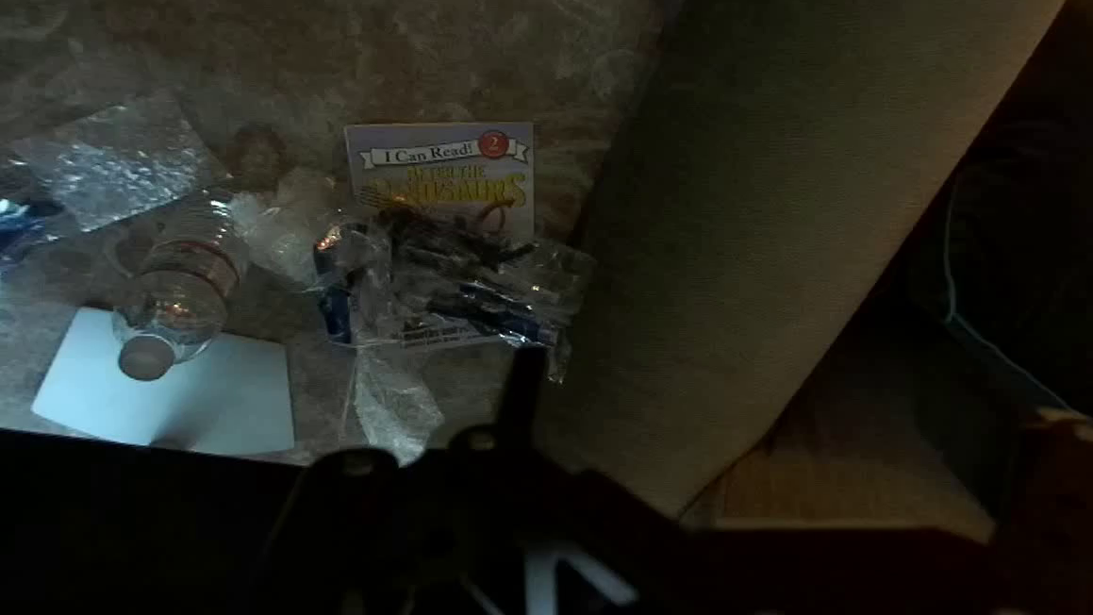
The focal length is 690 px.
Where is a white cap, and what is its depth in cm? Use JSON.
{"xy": [148, 357], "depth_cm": 42.8}
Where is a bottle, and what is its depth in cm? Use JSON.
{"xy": [170, 311], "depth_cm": 45.6}
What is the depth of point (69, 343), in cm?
62.8
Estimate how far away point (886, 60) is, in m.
0.481
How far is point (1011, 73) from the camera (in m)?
0.548
